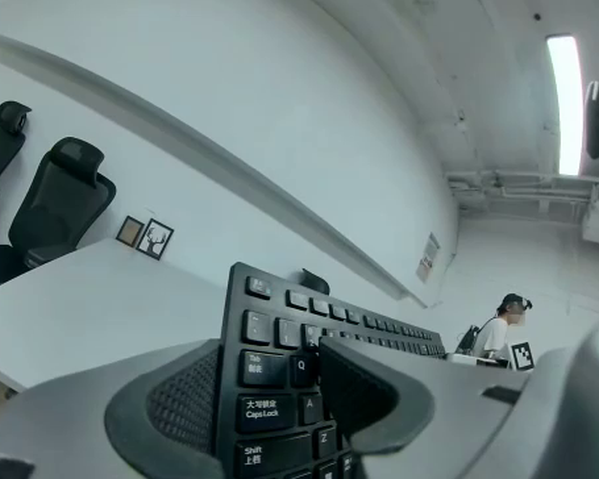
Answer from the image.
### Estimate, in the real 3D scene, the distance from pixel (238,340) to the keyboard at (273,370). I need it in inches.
Approx. 0.9 inches.

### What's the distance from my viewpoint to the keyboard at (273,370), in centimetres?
Approx. 8.2 centimetres.

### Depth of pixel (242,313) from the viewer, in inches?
Approx. 3.5 inches.

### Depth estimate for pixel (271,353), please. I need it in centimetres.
Approx. 8.8 centimetres.

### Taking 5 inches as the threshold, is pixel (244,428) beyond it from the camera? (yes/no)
No.

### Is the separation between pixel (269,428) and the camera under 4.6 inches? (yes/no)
Yes.

